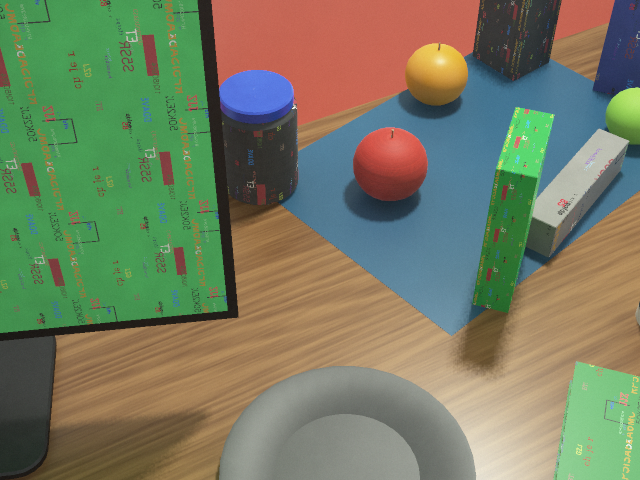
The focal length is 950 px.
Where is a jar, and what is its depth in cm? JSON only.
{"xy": [259, 136], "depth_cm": 99.3}
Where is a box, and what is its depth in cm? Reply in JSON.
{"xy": [575, 190], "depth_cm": 102.1}
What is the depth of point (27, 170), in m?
0.688
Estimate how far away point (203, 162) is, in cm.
70.5
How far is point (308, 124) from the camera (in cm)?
117.5
